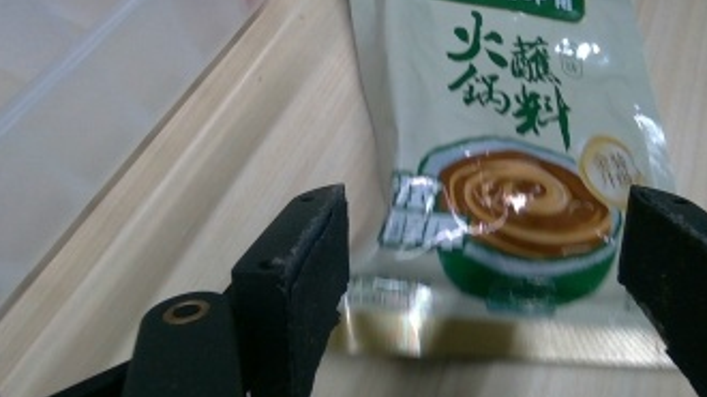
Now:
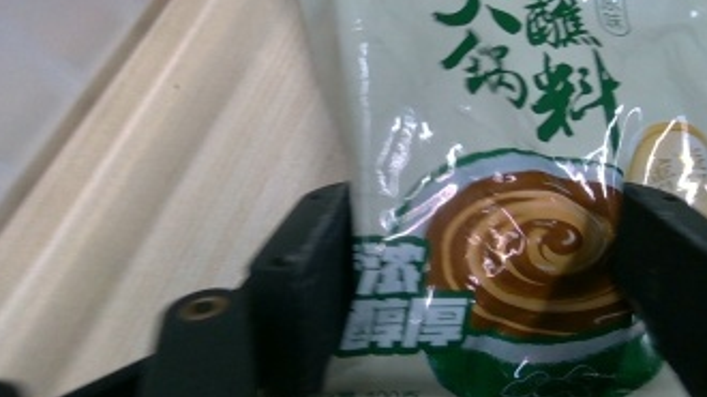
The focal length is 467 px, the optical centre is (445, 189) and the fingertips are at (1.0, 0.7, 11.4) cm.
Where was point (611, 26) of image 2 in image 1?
[570, 71]
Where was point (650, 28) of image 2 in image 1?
[596, 75]
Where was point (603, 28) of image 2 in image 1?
[563, 72]
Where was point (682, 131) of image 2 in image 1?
[612, 143]
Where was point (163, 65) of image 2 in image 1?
[250, 64]
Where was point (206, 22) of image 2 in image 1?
[282, 37]
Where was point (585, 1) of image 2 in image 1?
[553, 52]
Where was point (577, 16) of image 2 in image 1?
[546, 62]
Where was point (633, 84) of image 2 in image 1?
[580, 110]
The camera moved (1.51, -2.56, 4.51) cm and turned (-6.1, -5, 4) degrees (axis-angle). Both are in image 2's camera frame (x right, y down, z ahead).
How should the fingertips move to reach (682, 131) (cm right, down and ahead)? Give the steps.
In image 1: (612, 143)
Lens distortion: small
With the camera's turn undone = (612, 143) rotated by (6.1, 5, -4) degrees = (657, 76)
Disparity in y = 76 - 131 = -55 px
Pixels from centre = 76 - 189 = -113 px
Depth = (focal length * move down - pixels from centre * move ahead) / disparity = (467 * (-2.56) - (-113) * 4.51) / (-55) = (-1195.52 - (-509.63)) / (-55) = -685.89 / (-55) = 12.5 cm
Right of the camera = (x - centre x) * depth / focal length = (682 - 445) * 12.5 / 467 = 6.3 cm
Down from the camera = (y - centre y) * depth / focal length = (131 - 189) * 12.5 / 467 = -1.6 cm
Offset = (right, down, depth) - fingertips = (6.3, -1.6, 12.5) - (1.0, 0.7, 11.4) = (5.3, -2.3, 1.1) cm
If I closed now, would that point be between the fingertips? no
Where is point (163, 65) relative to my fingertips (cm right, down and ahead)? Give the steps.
In image 1: (250, 64)
Lens distortion: small
With the camera's turn undone = (250, 64) rotated by (6.1, 5, -4) degrees = (281, 27)
Disparity in x = 281 - 163 = 118 px
Pixels from centre = 281 - 445 = -164 px
Depth = (focal length * move right - pixels from centre * move ahead) / disparity = (467 * 1.51 - (-164) * 4.51) / 118 = (705.17 - (-739.64)) / 118 = 1444.81 / 118 = 12.2 cm
Right of the camera = (x - centre x) * depth / focal length = (163 - 445) * 12.2 / 467 = -7.4 cm
Down from the camera = (y - centre y) * depth / focal length = (65 - 189) * 12.2 / 467 = -3.2 cm
Offset = (right, down, depth) - fingertips = (-7.4, -3.2, 12.2) - (1.0, 0.7, 11.4) = (-8.4, -3.9, 0.8) cm
If I closed now, would that point be between the fingertips? no
